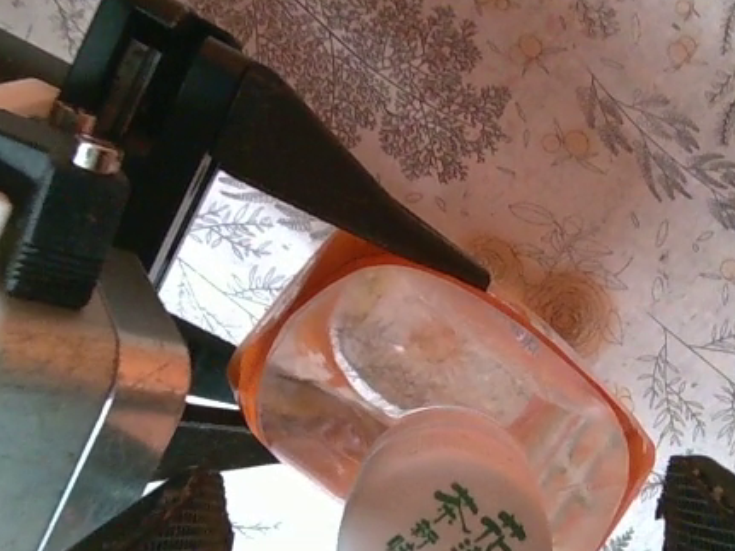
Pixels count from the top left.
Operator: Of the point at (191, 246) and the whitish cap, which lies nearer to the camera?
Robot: The whitish cap
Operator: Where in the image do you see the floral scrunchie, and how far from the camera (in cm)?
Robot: I don't see a floral scrunchie.
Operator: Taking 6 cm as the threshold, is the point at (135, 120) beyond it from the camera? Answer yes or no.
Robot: Yes
